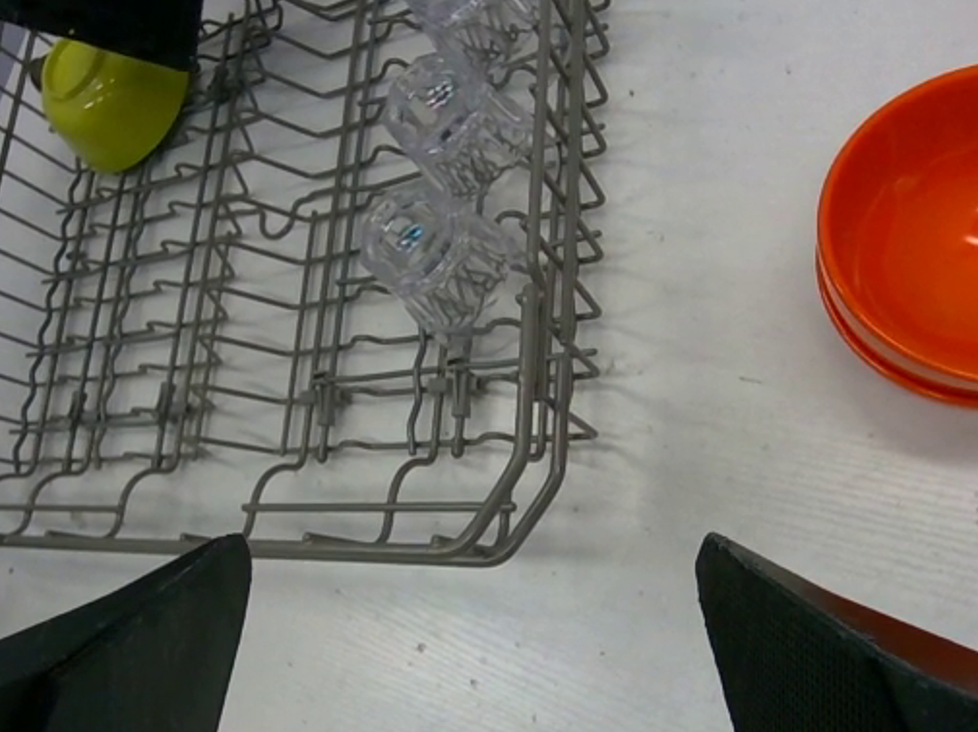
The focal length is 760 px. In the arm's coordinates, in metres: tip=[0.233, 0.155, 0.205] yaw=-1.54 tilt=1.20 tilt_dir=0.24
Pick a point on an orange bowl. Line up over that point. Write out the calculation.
Orange bowl: pixel (947, 239)
Where the gripper would land: (689, 595)
Error right in the picture ≈ 0.107 m
Error up in the picture ≈ 0.114 m
Picture right, in the arm's axes = (cos(yaw), sin(yaw)) = (cos(-1.54), sin(-1.54)) = (0.031, -1.000)
Picture up, in the arm's axes = (-sin(yaw), cos(yaw)) = (1.000, 0.031)
Move = error right * picture right + error up * picture up = 0.107 * (0.031, -1.000) + 0.114 * (1.000, 0.031) = (0.117, -0.103) m
Goal = tip + move = (0.233, 0.155) + (0.117, -0.103) = (0.350, 0.052) m
Length of the move = sqrt(0.117^2 + (-0.103)^2) = 0.156 m
Lined up before the move (within 0.02 m)? 0.156 >= 0.02, so no
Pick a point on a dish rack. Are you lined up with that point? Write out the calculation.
Dish rack: pixel (152, 359)
Where the gripper would land: (689, 595)
Error right in the picture ≈ -0.331 m
Error up in the picture ≈ 0.161 m
Picture right, in the arm's axes = (cos(yaw), sin(yaw)) = (cos(-1.54), sin(-1.54)) = (0.031, -1.000)
Picture up, in the arm's axes = (-sin(yaw), cos(yaw)) = (1.000, 0.031)
Move = error right * picture right + error up * picture up = -0.331 * (0.031, -1.000) + 0.161 * (1.000, 0.031) = (0.151, 0.336) m
Goal = tip + move = (0.233, 0.155) + (0.151, 0.336) = (0.384, 0.491) m
Length of the move = sqrt(0.151^2 + 0.336^2) = 0.368 m
Lined up (within 0.02 m)? 0.368 >= 0.02, so no
